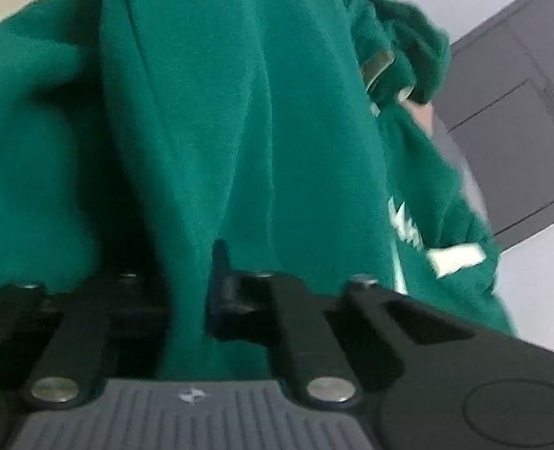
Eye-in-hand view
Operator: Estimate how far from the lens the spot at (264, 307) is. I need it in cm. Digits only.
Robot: 9.9
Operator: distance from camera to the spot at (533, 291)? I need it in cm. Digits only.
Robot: 121.5
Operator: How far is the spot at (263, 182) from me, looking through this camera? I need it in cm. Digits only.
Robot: 14.2
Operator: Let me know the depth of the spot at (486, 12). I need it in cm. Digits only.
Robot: 169.3
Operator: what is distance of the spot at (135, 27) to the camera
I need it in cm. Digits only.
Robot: 11.6
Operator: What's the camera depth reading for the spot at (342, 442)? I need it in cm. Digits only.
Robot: 5.7
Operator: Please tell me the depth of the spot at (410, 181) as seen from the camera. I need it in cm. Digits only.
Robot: 47.9
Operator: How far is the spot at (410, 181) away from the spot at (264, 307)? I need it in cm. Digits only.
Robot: 40.9
